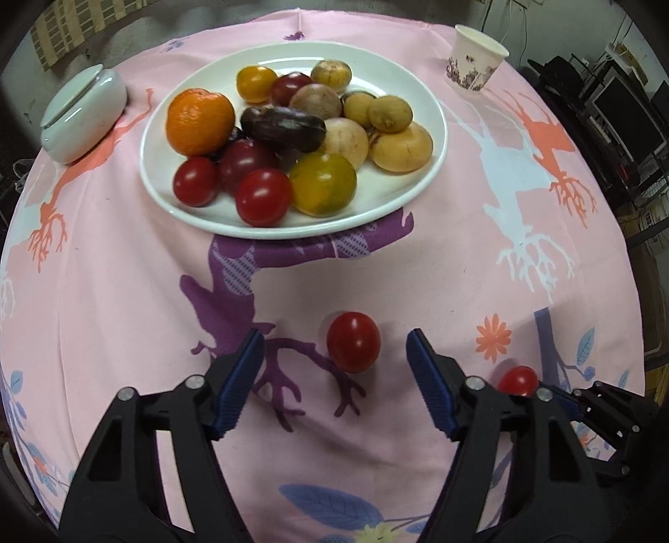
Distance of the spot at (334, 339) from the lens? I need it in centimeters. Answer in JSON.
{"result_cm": 12.6}
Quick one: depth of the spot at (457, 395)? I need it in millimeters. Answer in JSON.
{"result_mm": 72}
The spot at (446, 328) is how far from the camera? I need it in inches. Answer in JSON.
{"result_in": 6.0}
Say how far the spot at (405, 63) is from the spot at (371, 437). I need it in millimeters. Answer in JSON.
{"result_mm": 390}
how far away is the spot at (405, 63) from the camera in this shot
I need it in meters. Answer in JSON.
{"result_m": 0.247}
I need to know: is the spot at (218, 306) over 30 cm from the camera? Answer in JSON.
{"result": false}
